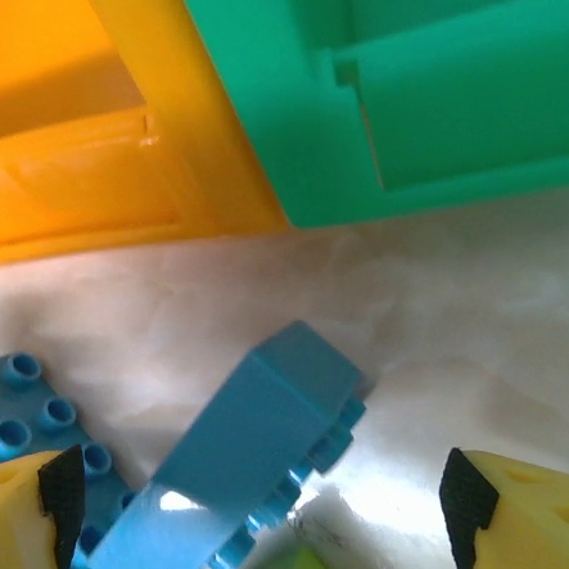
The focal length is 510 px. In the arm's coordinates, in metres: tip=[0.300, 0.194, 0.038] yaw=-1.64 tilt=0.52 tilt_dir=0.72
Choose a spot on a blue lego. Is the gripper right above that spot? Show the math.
Blue lego: at (245, 454)
Where the gripper would land: (261, 476)
Offset right in the picture: about -0.002 m
Offset up in the picture: about 0.005 m
Picture right, in the arm's axes = (cos(yaw), sin(yaw)) = (cos(-1.64), sin(-1.64)) = (-0.069, -0.998)
Picture up, in the arm's axes = (-sin(yaw), cos(yaw)) = (0.998, -0.069)
Move = offset right * picture right + offset up * picture up = -0.002 * (-0.069, -0.998) + 0.005 * (0.998, -0.069) = (0.005, 0.002) m
New position = tip + move = (0.300, 0.194) + (0.005, 0.002) = (0.305, 0.196) m
Distance to move = sqrt(0.005^2 + 0.002^2) = 0.005 m
Lined up (within 0.02 m)? 0.005 < 0.02, so yes
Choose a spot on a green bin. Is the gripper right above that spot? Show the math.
Green bin: at (425, 86)
Where the gripper would land: (261, 476)
Offset right in the picture: about 0.029 m
Offset up in the picture: about 0.062 m
Picture right, in the arm's axes = (cos(yaw), sin(yaw)) = (cos(-1.64), sin(-1.64)) = (-0.069, -0.998)
Picture up, in the arm's axes = (-sin(yaw), cos(yaw)) = (0.998, -0.069)
Move = offset right * picture right + offset up * picture up = 0.029 * (-0.069, -0.998) + 0.062 * (0.998, -0.069) = (0.060, -0.033) m
New position = tip + move = (0.300, 0.194) + (0.060, -0.033) = (0.360, 0.161) m
Distance to move = sqrt(0.060^2 + (-0.033)^2) = 0.068 m
Lined up (within 0.02 m)? 0.068 >= 0.02, so no
